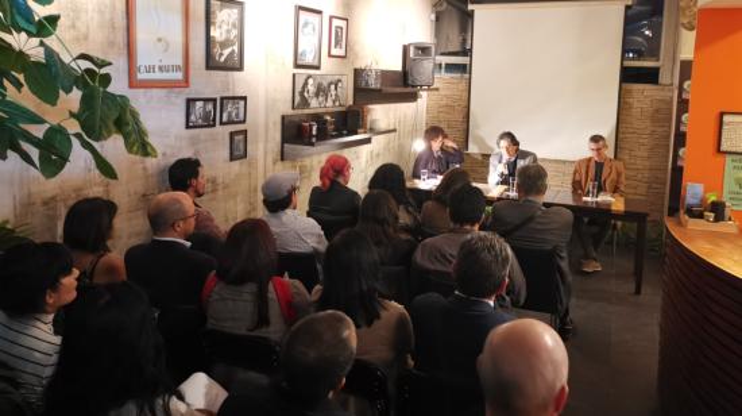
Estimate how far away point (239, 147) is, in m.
5.246
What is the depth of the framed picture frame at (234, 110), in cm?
514.1
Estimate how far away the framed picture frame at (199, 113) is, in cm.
471.9
